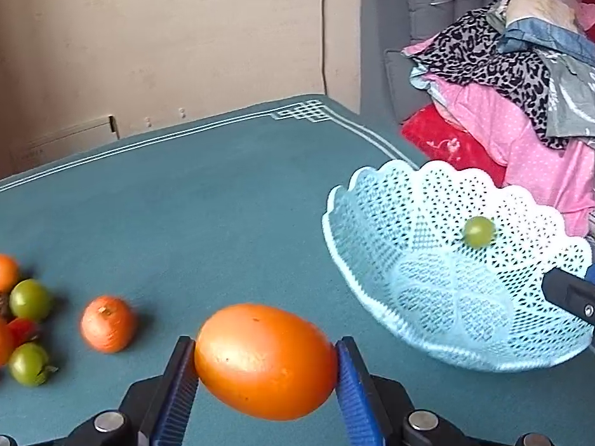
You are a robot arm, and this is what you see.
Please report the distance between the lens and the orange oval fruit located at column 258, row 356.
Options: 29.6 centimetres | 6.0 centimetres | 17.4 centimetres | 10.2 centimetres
10.2 centimetres
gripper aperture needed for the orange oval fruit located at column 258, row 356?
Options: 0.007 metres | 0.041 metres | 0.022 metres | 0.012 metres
0.041 metres
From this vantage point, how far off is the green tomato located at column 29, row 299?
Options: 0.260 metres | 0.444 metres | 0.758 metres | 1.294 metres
0.260 metres
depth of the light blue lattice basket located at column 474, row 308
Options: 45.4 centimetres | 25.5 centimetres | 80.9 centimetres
25.5 centimetres
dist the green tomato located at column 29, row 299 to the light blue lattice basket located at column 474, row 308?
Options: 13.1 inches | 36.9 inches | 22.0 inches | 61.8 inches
13.1 inches
